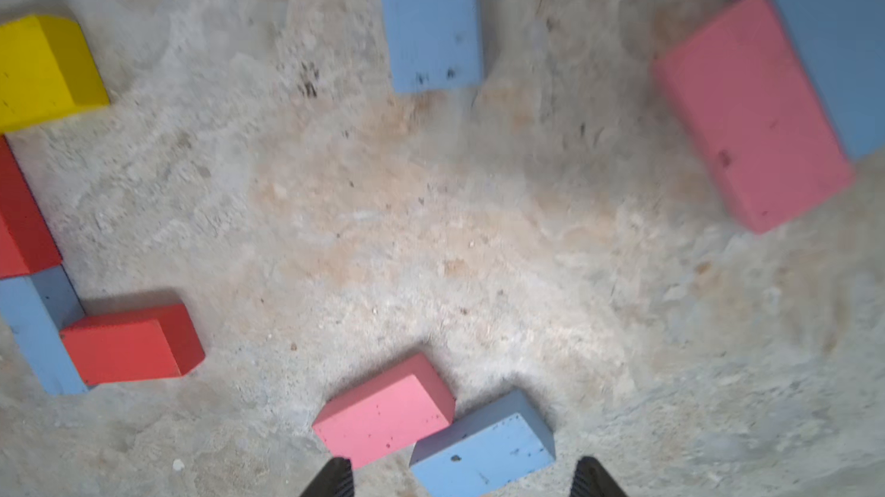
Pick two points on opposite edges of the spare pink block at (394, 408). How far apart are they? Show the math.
Actual size ≈ 6.5 cm
Edge pixels: (325, 446), (444, 382)
Size in pixels = sqrt((444 - 325)^2 + (446 - 382)^2) = 135 px
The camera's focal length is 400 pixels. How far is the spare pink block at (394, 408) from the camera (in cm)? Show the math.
Depth = focal length * actual size / size in pixels = 400 * 6.5 / 135 = 19.3 cm
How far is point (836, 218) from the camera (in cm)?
13.7
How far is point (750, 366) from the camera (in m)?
0.158
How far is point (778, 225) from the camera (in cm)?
12.7
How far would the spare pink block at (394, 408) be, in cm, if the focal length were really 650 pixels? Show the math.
Depth = focal length * actual size / size in pixels = 650 * 6.5 / 135 = 31.3 cm
